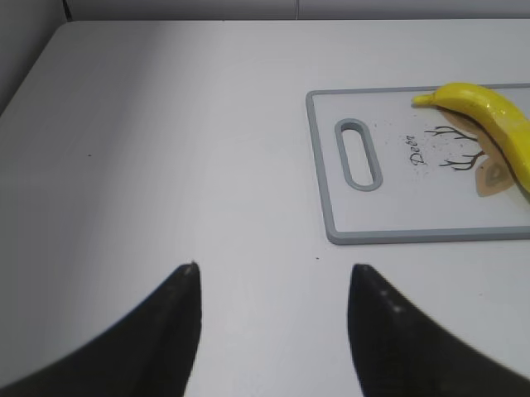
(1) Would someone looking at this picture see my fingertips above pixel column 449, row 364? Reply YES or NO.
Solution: YES.
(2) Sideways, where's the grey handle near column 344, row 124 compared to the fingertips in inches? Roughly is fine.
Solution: Should be 4 inches right.
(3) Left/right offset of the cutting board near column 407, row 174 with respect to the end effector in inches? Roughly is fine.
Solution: It's 6 inches right.
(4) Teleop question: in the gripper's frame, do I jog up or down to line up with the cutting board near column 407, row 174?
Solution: You'd move down.
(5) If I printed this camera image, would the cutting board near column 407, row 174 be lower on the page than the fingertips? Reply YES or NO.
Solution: NO.
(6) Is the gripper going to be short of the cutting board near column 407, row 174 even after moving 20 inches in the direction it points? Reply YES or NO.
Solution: NO
